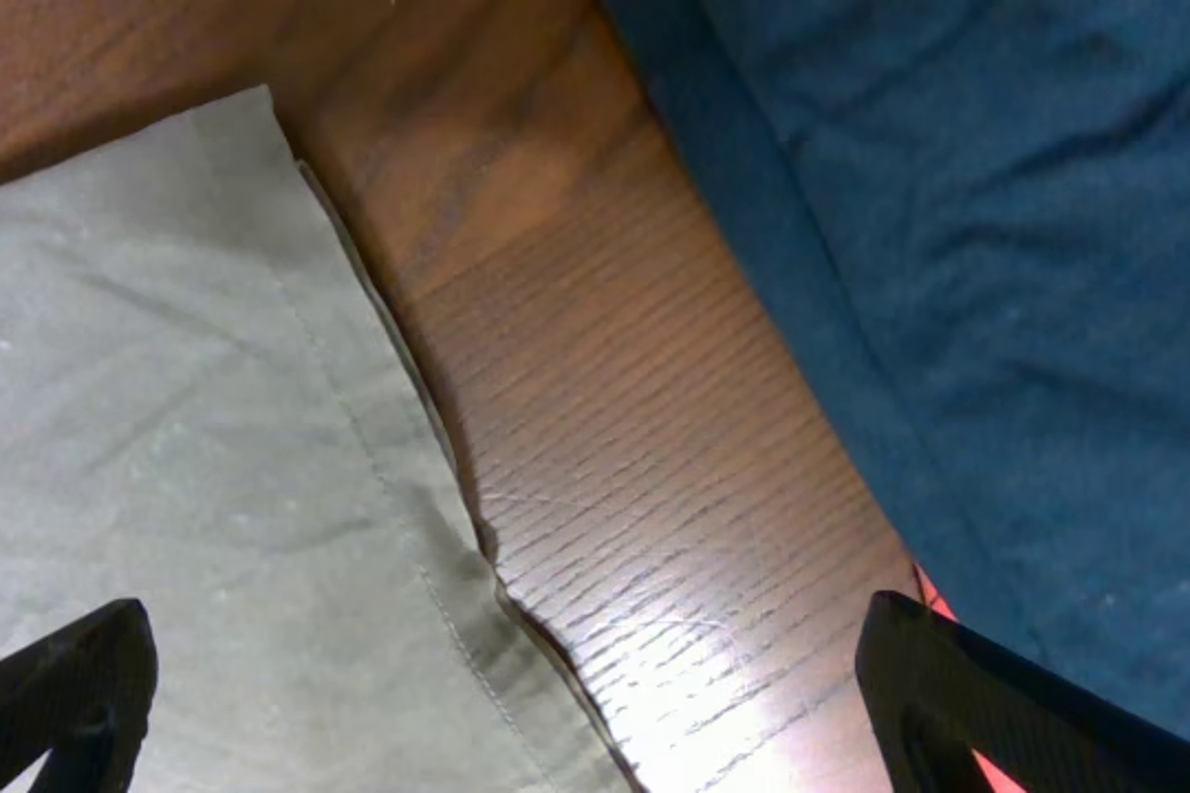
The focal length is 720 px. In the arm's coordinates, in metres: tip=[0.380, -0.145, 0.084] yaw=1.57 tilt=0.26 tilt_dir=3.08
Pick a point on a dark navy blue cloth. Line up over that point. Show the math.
Dark navy blue cloth: at (944, 153)
Spot straight below the gripper: (496, 468)
Error right in the picture: about 0.101 m
Error up in the picture: about 0.078 m
Picture right, in the arm's axes = (cos(yaw), sin(yaw)) = (cos(1.57), sin(1.57)) = (0.001, 1.000)
Picture up, in the arm's axes = (-sin(yaw), cos(yaw)) = (-1.000, 0.001)
Move = error right * picture right + error up * picture up = 0.101 * (0.001, 1.000) + 0.078 * (-1.000, 0.001) = (-0.078, 0.101) m
Goal = tip + move = (0.380, -0.145) + (-0.078, 0.101) = (0.302, -0.044) m
Distance to move = sqrt((-0.078)^2 + 0.101^2) = 0.128 m
Lined up to begin with (within 0.02 m)? 0.128 >= 0.02, so no
